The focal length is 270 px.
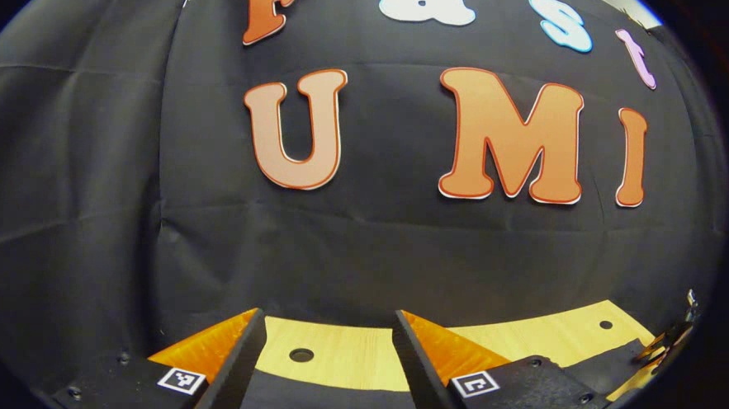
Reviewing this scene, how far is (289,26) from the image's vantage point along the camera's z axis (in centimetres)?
59.1

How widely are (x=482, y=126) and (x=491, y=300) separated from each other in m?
0.501

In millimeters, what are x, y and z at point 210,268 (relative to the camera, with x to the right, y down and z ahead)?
(-467, 228, 692)

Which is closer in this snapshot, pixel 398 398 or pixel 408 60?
pixel 398 398

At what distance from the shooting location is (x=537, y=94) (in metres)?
0.511

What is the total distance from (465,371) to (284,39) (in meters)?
0.856

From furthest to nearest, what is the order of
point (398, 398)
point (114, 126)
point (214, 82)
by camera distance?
point (214, 82) → point (114, 126) → point (398, 398)

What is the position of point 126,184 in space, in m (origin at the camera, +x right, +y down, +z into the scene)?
(-0.657, -0.065, 0.513)

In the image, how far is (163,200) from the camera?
656 millimetres

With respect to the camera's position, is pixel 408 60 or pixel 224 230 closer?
pixel 408 60

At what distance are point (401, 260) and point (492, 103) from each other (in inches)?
18.81

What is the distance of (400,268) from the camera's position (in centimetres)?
62.2

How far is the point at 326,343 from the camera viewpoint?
1.839 feet

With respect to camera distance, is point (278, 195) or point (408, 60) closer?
point (408, 60)

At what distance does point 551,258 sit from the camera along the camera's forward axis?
58.3 cm

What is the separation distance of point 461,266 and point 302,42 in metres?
0.791

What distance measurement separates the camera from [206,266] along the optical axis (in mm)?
687

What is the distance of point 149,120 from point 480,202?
98.0 centimetres

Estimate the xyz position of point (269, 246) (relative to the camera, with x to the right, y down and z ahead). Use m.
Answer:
(-0.267, 0.139, 0.706)

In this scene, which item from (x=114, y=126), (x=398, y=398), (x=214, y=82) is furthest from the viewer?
(x=214, y=82)

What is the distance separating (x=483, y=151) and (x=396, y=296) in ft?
1.480

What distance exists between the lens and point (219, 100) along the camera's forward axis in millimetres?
634

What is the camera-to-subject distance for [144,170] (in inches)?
22.61
